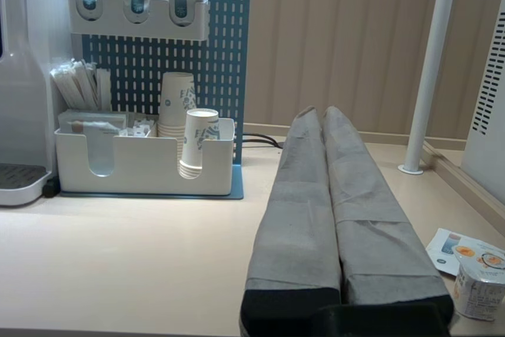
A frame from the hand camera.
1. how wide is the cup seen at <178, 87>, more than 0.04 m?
Yes
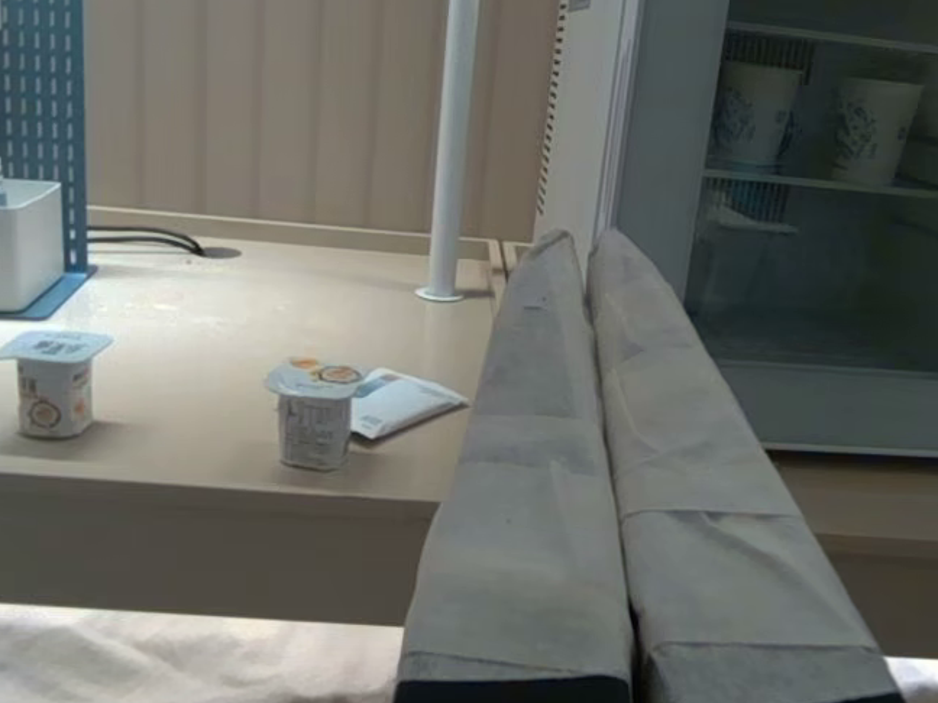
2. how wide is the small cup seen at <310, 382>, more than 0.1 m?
No
